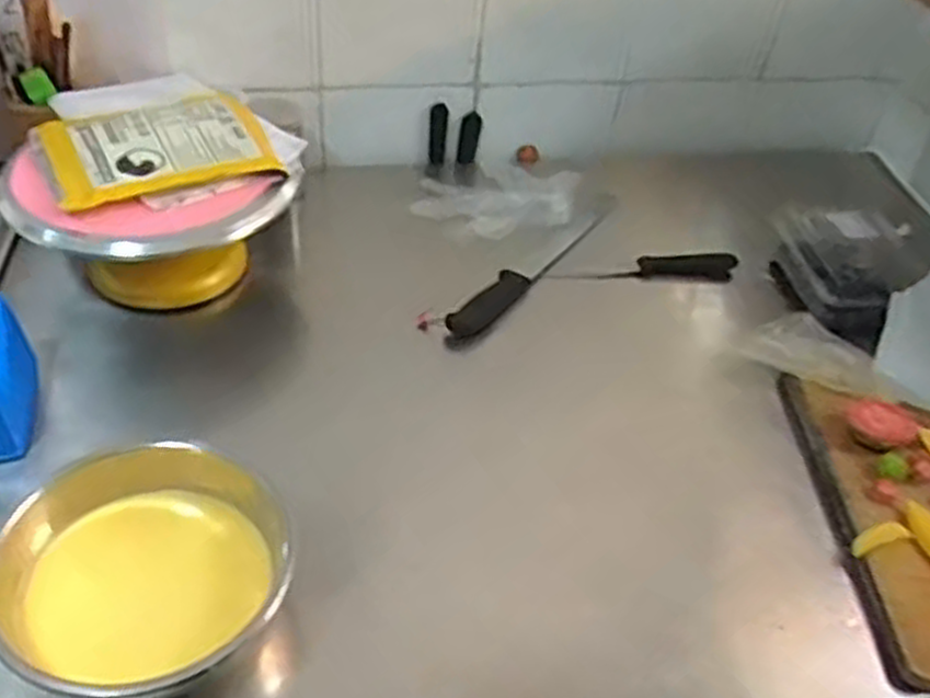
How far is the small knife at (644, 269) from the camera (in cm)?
104.3
